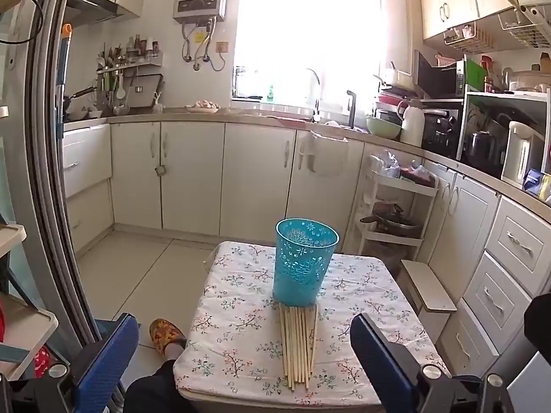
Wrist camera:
<question>I'd like the real length of the teal basket at x=290, y=281, please.</question>
<answer>~19.7cm</answer>
<question>What's the depth to the teal basket at x=290, y=281?</question>
<answer>~53.9cm</answer>
<question>I need the width of the teal basket at x=290, y=281.</question>
<answer>~11.2cm</answer>
